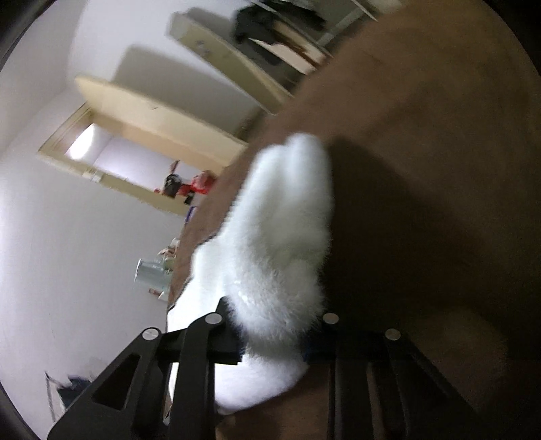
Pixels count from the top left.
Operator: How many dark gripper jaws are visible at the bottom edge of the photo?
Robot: There are two dark gripper jaws.
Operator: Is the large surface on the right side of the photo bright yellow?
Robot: No, the large surface on the right side is dark brown.
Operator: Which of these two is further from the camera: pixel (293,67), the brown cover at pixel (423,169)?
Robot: pixel (293,67)
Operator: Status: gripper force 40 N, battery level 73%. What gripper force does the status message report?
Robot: 40 N
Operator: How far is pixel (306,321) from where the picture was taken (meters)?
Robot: 0.081 m
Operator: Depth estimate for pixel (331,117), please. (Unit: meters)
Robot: 0.199 m
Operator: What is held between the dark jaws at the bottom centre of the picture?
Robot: A white, fluffy piece of fabric
